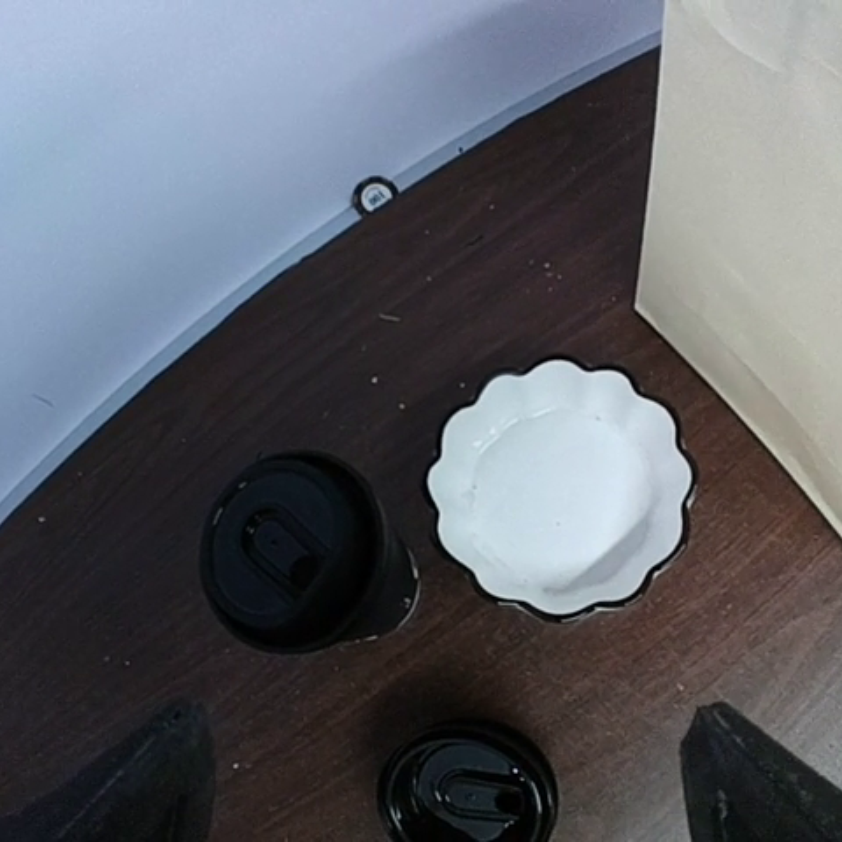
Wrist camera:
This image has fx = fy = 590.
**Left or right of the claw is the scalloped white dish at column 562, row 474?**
right

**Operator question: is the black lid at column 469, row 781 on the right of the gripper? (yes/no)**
yes

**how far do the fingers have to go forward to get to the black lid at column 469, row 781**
approximately 0.106 m

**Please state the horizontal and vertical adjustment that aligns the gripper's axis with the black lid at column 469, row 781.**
0.011 m right / 0.178 m down

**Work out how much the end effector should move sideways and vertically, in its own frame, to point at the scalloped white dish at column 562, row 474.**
0.064 m right / 0.068 m down

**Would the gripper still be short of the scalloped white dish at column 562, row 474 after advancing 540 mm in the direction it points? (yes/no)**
no

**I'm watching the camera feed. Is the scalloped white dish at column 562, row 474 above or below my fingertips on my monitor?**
above

